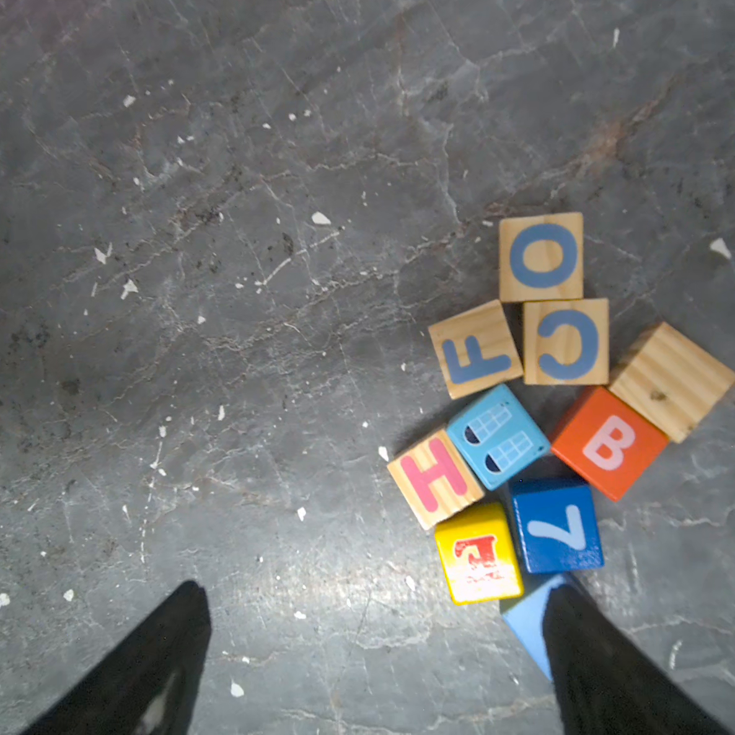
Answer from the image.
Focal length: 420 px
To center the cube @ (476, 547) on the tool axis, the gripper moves 36 millimeters to the right and 46 millimeters down.
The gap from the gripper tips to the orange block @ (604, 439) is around 104 millimeters.
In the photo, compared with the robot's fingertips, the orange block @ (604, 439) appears higher.
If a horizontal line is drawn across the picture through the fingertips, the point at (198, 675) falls below it.
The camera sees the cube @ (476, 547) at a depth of 164 millimeters.
